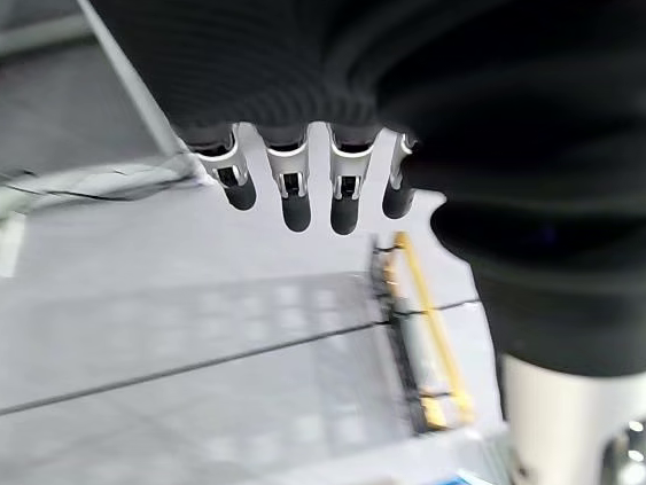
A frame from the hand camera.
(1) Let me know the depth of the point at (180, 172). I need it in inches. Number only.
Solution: 28
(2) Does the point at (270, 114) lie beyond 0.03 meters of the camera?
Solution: yep
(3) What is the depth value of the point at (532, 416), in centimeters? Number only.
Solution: 9
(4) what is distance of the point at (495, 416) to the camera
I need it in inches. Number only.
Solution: 20
